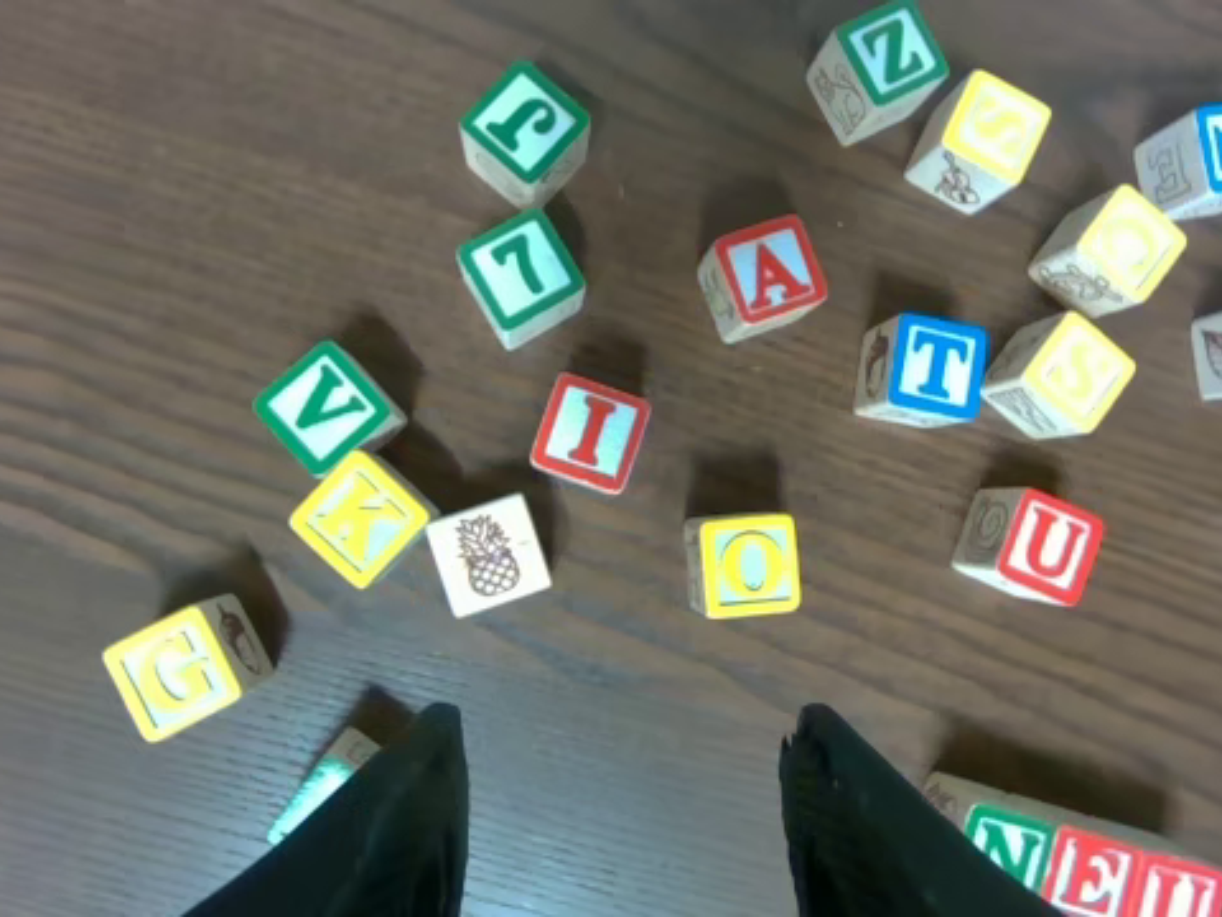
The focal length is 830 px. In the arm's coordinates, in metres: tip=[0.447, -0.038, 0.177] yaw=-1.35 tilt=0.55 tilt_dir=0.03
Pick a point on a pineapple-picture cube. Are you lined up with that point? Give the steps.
Pineapple-picture cube: pixel (487, 543)
Spot straight below the gripper: (549, 604)
Gap right in the picture ≈ -0.020 m
Gap up in the picture ≈ 0.021 m
Picture right, in the arm's axes = (cos(yaw), sin(yaw)) = (cos(-1.35), sin(-1.35)) = (0.219, -0.976)
Picture up, in the arm's axes = (-sin(yaw), cos(yaw)) = (0.976, 0.219)
Move = gap right × picture right + gap up × picture up = -0.020 × (0.219, -0.976) + 0.021 × (0.976, 0.219) = (0.016, 0.024) m
Target = tip + move = (0.447, -0.038) + (0.016, 0.024) = (0.463, -0.014) m
Length of the move = √(0.016² + 0.024²) = 0.029 m
Lined up (within 0.02 m)? 0.029 ≥ 0.02, so no
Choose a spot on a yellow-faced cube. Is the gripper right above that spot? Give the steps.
Yellow-faced cube: pixel (362, 518)
Spot straight below the gripper: (549, 604)
Gap right in the picture ≈ -0.056 m
Gap up in the picture ≈ 0.027 m
Picture right, in the arm's axes = (cos(yaw), sin(yaw)) = (cos(-1.35), sin(-1.35)) = (0.219, -0.976)
Picture up, in the arm's axes = (-sin(yaw), cos(yaw)) = (0.976, 0.219)
Move = gap right × picture right + gap up × picture up = -0.056 × (0.219, -0.976) + 0.027 × (0.976, 0.219) = (0.014, 0.061) m
Target = tip + move = (0.447, -0.038) + (0.014, 0.061) = (0.461, 0.023) m
Length of the move = √(0.014² + 0.061²) = 0.063 m
Lined up (within 0.02 m)? 0.063 ≥ 0.02, so no
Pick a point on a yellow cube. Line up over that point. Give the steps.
Yellow cube: pixel (1057, 378)
Spot straight below the gripper: (549, 604)
Gap right in the picture ≈ 0.160 m
Gap up in the picture ≈ 0.076 m
Picture right, in the arm's axes = (cos(yaw), sin(yaw)) = (cos(-1.35), sin(-1.35)) = (0.219, -0.976)
Picture up, in the arm's axes = (-sin(yaw), cos(yaw)) = (0.976, 0.219)
Move = gap right × picture right + gap up × picture up = 0.160 × (0.219, -0.976) + 0.076 × (0.976, 0.219) = (0.109, -0.140) m
Target = tip + move = (0.447, -0.038) + (0.109, -0.140) = (0.556, -0.178) m
Length of the move = √(0.109² + (-0.140)²) = 0.177 m
Lined up already (within 0.02 m)? 0.177 ≥ 0.02, so no
